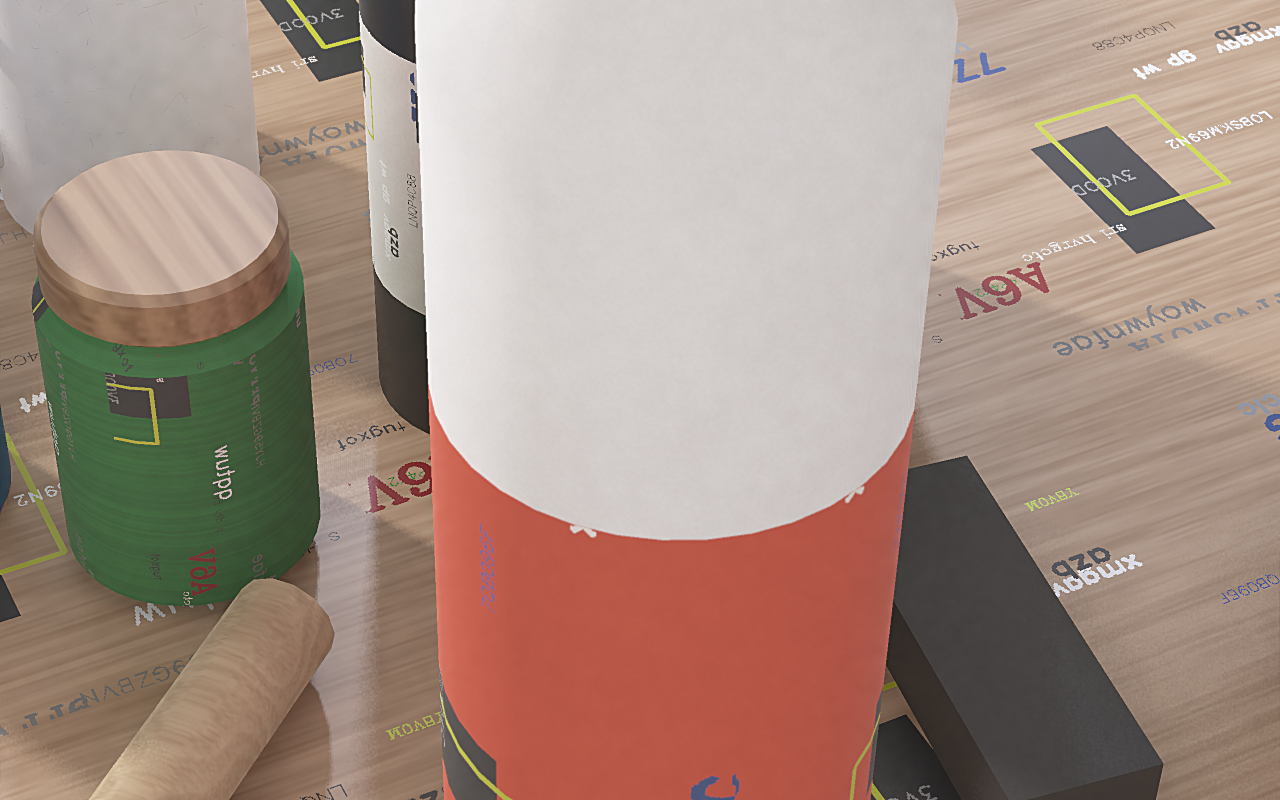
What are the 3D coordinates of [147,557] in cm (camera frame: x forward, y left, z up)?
(65.8, 11.5, -3.7)

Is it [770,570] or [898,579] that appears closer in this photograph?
[770,570]

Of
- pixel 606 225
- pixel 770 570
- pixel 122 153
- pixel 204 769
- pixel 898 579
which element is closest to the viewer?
pixel 606 225

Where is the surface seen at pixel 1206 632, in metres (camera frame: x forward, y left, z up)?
(0.677, -0.136, -0.056)

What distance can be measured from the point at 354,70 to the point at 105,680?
9.93 inches

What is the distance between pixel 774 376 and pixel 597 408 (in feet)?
0.10

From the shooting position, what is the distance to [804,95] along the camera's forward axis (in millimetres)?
425

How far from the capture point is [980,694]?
63.1 cm

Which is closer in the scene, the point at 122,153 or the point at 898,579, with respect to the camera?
the point at 898,579

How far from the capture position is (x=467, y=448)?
1.596ft

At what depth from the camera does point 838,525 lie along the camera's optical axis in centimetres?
48.8

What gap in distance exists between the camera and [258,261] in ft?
2.04

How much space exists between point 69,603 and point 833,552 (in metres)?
0.25

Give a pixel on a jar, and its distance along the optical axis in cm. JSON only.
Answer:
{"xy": [177, 376], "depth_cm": 62.1}

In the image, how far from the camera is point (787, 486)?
1.551 feet

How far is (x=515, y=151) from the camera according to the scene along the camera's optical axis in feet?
1.42

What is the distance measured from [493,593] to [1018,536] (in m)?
0.20

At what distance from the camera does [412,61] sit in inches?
25.52
